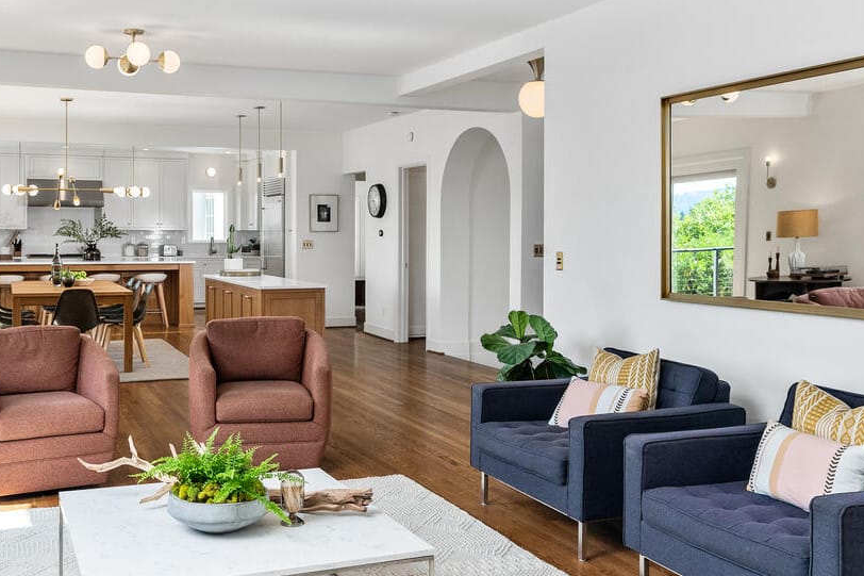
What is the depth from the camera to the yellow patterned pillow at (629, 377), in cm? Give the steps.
Opposite edges: (586, 378), (659, 378)
Physical span parallel to the image plane ≈ 31.5 cm
Apparent span = 659 − 586 = 73 px
Focal length ≈ 910 px
Distance from the camera = focal length × physical span / apparent span = 910 × 31.5 / 73 = 392.7 cm
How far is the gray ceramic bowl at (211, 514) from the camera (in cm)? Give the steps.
Opposite edges: (166, 505), (269, 512)
Physical span parallel to the image plane ≈ 29.6 cm
Apparent span = √((269 − 166)² + (512 − 505)²) = 103 px
Distance from the camera = focal length × physical span / apparent span = 910 × 29.6 / 103 = 261.5 cm
